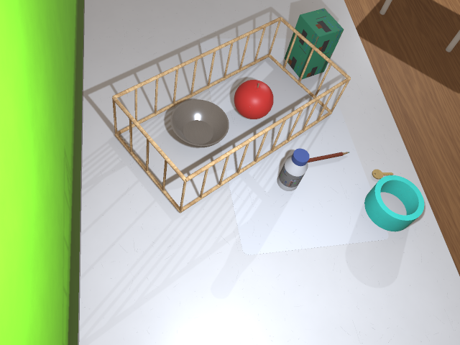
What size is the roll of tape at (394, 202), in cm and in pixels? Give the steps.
Physical size ≈ 10.7 cm
Edge pixels: (374, 222), (413, 184)
Size in the image = √((413 − 374)² + (222 − 184)²) = 54 px
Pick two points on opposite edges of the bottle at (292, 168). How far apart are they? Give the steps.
Physical size ≈ 4.0 cm
Edge pixels: (283, 164), (303, 174)
Size in the image = √((303 − 283)² + (174 − 164)²) = 22 px
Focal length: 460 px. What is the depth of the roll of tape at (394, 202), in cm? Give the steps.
Distance = focal length × physical size / size in the image = 460 × 10.7 / 54 = 91.1 cm
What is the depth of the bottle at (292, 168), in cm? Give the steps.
Distance = focal length × physical size / size in the image = 460 × 4.0 / 22 = 83.6 cm
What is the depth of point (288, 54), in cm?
102.5
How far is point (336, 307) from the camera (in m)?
0.783
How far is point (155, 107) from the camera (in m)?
0.912
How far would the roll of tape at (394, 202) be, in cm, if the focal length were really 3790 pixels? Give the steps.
Distance = focal length × physical size / size in the image = 3790 × 10.7 / 54 = 751.0 cm
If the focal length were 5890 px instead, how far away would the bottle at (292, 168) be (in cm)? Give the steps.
Distance = focal length × physical size / size in the image = 5890 × 4.0 / 22 = 1070.9 cm
